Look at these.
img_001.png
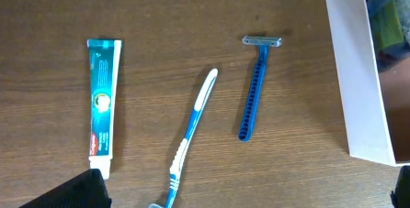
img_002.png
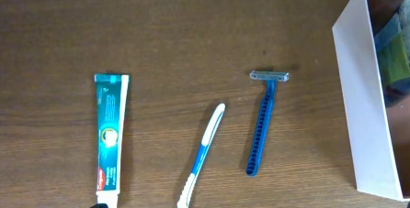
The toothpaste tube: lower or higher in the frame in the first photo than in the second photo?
higher
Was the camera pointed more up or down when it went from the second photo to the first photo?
down
